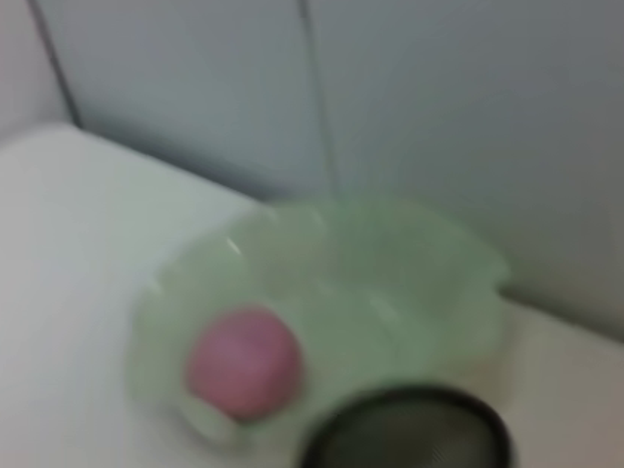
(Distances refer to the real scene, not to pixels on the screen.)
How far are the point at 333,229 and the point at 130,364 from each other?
0.159 meters

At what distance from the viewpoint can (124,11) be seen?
2.423ft

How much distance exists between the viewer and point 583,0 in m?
0.425

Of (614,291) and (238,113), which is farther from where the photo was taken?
(238,113)

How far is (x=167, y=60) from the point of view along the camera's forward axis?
28.72 inches

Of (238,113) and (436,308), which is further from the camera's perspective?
(238,113)

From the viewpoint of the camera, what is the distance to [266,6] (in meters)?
0.597

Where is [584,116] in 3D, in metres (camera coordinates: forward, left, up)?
(0.460, -0.140, 0.060)

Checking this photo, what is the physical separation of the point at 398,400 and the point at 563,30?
204mm

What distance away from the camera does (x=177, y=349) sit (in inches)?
20.65

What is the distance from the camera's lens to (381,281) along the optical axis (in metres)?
0.574

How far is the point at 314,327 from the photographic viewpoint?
1.837 feet

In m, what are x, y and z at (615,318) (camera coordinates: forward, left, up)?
(0.520, -0.177, -0.049)

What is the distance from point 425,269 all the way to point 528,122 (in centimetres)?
11.1

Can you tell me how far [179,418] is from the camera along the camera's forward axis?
518 millimetres

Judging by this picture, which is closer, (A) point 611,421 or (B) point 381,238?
(A) point 611,421

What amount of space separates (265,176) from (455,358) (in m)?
0.276

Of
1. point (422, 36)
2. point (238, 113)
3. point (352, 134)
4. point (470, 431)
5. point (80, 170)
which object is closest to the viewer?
point (470, 431)

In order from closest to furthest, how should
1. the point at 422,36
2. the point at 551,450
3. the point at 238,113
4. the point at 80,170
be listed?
the point at 551,450 < the point at 422,36 < the point at 238,113 < the point at 80,170

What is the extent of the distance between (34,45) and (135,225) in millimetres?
292

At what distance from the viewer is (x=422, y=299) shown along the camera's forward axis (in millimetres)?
543

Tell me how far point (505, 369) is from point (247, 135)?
298mm

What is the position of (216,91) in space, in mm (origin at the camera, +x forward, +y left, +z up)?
(701, 74, 110)
